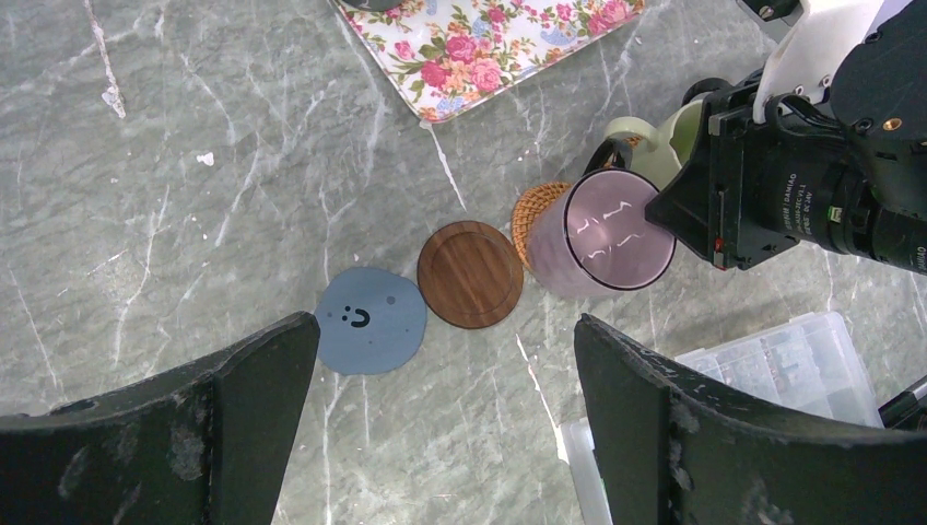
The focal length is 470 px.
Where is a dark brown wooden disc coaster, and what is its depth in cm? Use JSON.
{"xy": [471, 275], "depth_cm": 39.1}
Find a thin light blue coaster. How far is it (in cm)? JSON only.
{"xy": [372, 319], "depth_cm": 36.6}
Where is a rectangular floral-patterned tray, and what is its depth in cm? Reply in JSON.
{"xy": [493, 49], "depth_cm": 44.5}
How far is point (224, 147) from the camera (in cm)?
36.6
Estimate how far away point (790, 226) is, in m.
0.237
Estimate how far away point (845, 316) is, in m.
0.496
